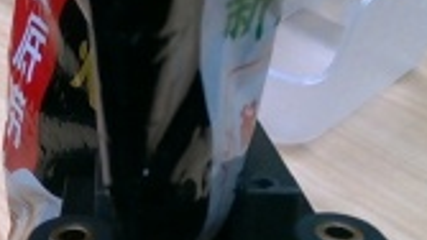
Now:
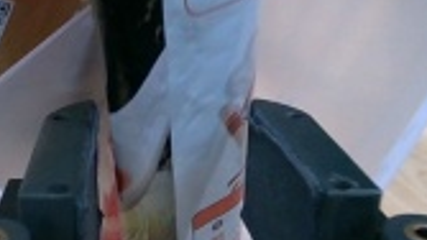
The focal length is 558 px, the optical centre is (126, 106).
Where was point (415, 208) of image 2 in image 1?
out of view
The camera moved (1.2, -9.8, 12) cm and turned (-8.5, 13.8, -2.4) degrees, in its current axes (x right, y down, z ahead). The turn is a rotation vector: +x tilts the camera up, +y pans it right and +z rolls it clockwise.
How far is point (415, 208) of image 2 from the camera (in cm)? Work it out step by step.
In image 1: out of view, so can't triangulate
Depth by eye ≈ 23.2 cm
